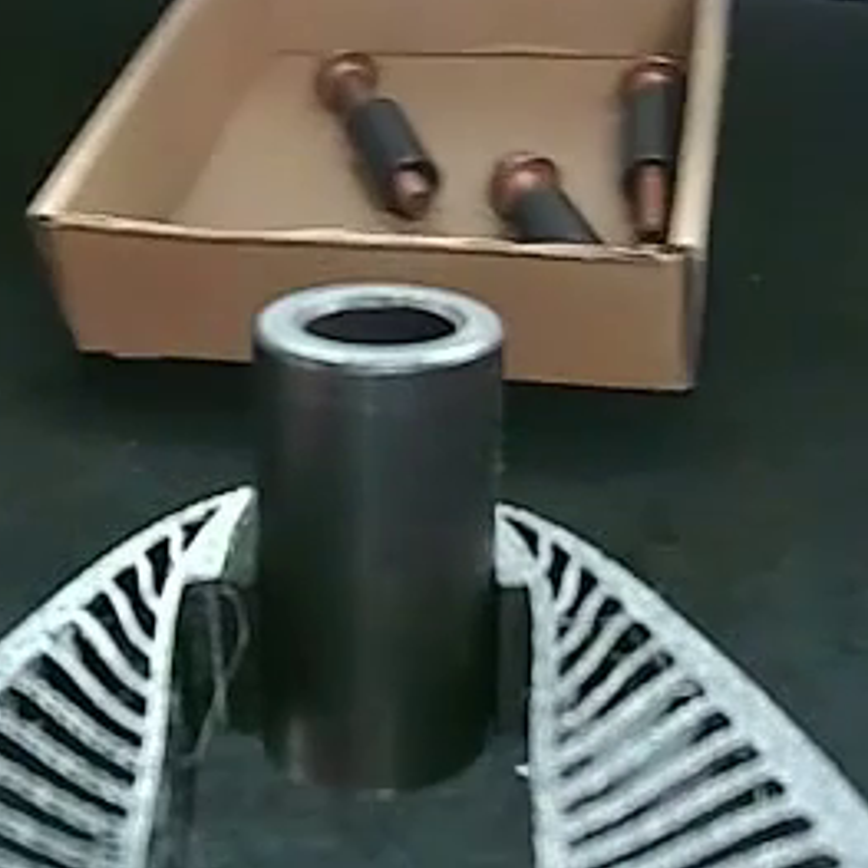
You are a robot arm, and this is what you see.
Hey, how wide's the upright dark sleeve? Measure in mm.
19 millimetres
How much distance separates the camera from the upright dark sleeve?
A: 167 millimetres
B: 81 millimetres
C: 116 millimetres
C
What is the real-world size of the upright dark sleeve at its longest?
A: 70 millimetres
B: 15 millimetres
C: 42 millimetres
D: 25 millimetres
C
